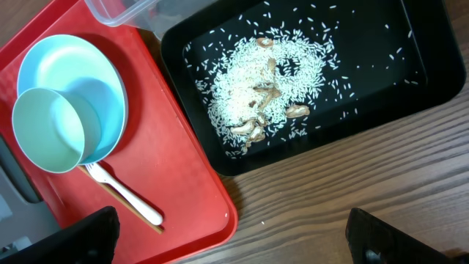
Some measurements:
Which way is the red tray at (157, 161) from the gripper, left or right?
left
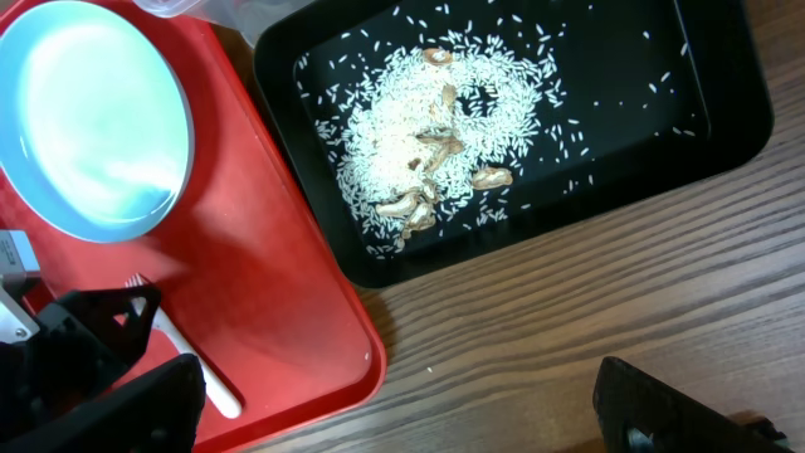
Which way is the white fork from the gripper, left or right?
left
